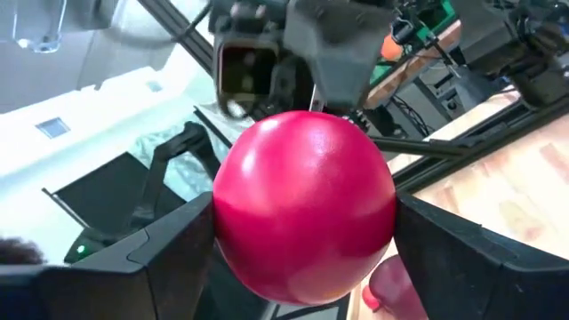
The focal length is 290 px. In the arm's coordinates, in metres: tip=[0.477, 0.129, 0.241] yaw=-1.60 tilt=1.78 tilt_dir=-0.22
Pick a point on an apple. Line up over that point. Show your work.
Apple: pixel (302, 204)
Going straight down, the gripper lands at: (311, 207)
Gap right in the image ≈ 0.002 m
Gap up in the image ≈ -0.023 m
Image right, in the arm's axes = (cos(yaw), sin(yaw)) = (cos(-1.60), sin(-1.60)) = (-0.029, -1.000)
Image up, in the arm's axes = (-sin(yaw), cos(yaw)) = (1.000, -0.029)
Move = gap right · image right + gap up · image up = 0.002 · (-0.029, -1.000) + (-0.023) · (1.000, -0.029) = (-0.023, -0.001) m
Target = tip + move = (0.477, 0.129) + (-0.023, -0.001) = (0.454, 0.128) m
Length of the move = √((-0.023)² + (-0.001)²) = 0.023 m
Lined up before moving (within 0.02 m)? 0.023 ≥ 0.02, so no
